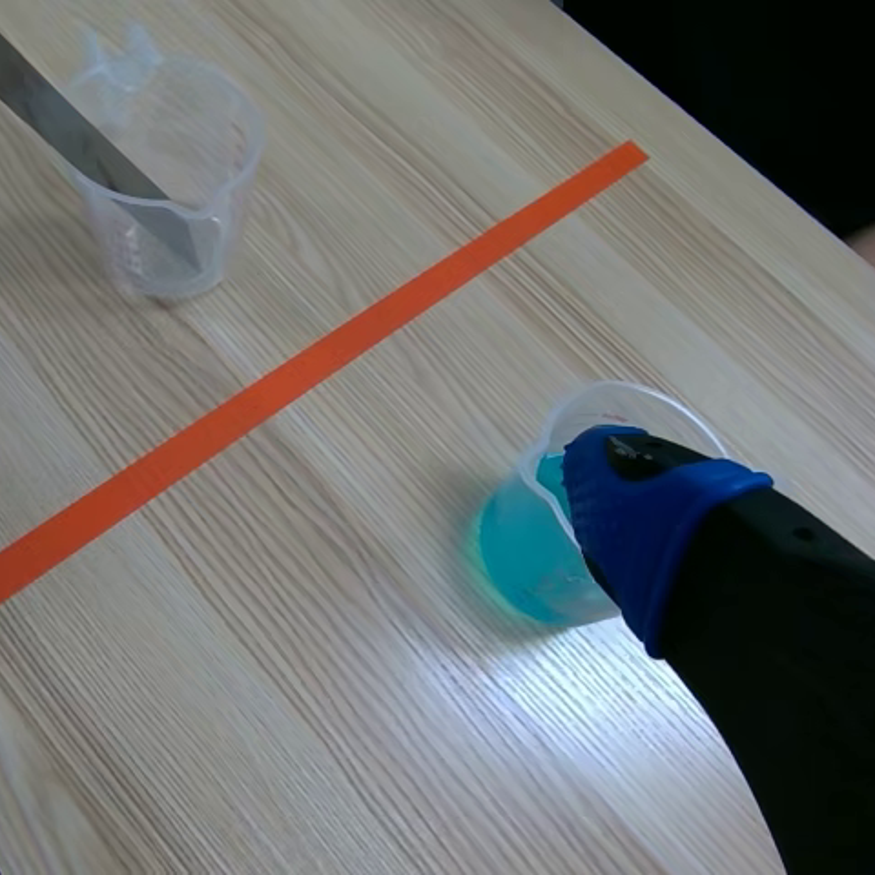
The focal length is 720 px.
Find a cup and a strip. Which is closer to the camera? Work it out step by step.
Cup: at (174, 113), depth ≈ 35.1 cm
Strip: at (11, 569), depth ≈ 31.3 cm
Compare the depths: 31.3 < 35.1
Answer: strip
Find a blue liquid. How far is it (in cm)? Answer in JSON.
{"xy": [535, 566], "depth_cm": 29.9}
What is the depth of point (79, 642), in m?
0.305
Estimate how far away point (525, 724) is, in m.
0.322
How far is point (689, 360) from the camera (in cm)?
42.5
